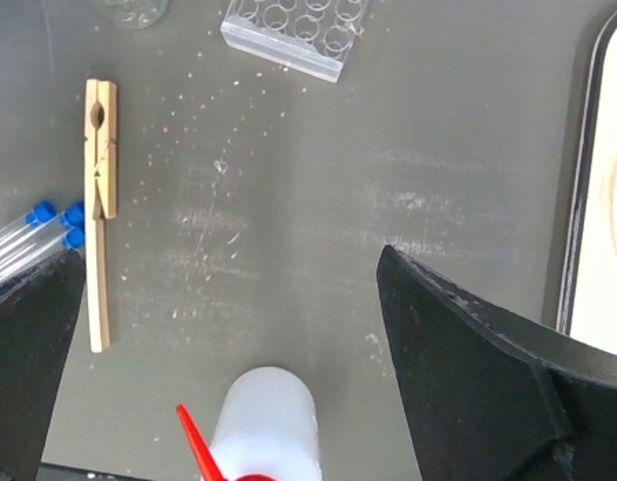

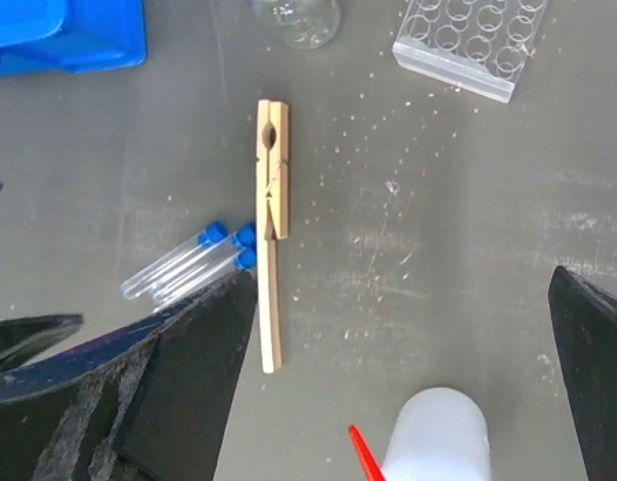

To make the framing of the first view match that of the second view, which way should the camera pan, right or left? left
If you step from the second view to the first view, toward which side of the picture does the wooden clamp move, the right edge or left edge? left edge
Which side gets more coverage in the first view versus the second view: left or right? right
